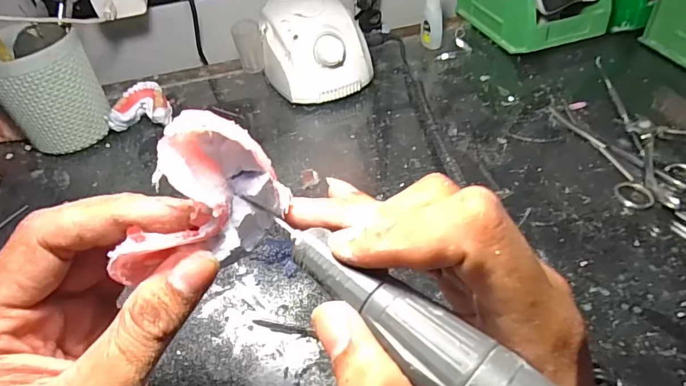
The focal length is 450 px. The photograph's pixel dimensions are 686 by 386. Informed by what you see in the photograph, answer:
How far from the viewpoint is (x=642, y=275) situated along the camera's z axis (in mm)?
317

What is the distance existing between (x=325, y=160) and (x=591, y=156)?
239mm

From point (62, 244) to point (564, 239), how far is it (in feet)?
1.072

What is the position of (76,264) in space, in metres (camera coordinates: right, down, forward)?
(-0.104, 0.028, 0.172)

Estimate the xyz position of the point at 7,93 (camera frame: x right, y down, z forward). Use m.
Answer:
(-0.312, -0.092, 0.417)

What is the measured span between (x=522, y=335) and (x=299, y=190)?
0.300 m

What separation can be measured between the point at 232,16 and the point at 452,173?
37.3cm

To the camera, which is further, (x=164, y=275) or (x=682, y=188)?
(x=682, y=188)

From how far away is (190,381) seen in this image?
28.3cm

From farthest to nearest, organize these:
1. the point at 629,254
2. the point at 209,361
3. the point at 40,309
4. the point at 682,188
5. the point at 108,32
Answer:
the point at 108,32 → the point at 682,188 → the point at 629,254 → the point at 209,361 → the point at 40,309

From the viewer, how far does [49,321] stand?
156 millimetres

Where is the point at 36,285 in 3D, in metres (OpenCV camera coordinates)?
(-0.100, 0.030, 0.144)

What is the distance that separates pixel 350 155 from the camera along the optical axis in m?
0.439

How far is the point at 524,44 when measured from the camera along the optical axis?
0.522 metres

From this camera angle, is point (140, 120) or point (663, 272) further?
point (140, 120)

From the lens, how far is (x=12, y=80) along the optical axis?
16.07 inches

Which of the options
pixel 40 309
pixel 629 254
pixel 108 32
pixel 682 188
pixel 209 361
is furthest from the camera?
pixel 108 32

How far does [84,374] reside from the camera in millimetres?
141

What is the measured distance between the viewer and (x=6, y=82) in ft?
1.342

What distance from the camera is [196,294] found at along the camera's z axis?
159 mm

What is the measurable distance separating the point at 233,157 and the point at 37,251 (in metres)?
0.069

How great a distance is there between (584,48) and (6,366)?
1.987 feet

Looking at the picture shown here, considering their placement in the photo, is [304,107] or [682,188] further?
[304,107]
